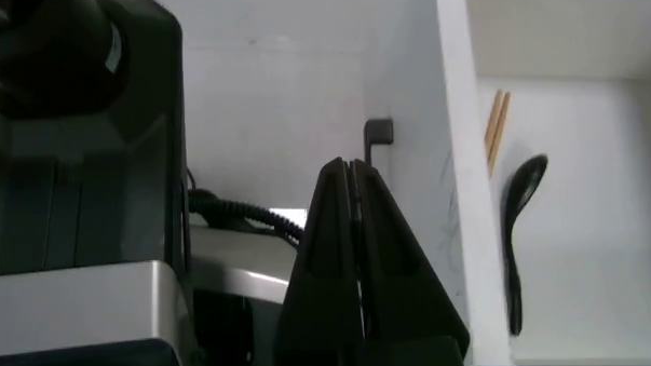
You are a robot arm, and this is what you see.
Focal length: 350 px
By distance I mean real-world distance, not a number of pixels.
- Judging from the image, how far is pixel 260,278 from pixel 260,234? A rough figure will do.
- 6 centimeters.
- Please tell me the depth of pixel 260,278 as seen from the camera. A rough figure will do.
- 44 centimeters.
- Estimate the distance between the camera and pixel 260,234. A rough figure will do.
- 48 centimeters.
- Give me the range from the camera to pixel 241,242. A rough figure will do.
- 46 centimeters.
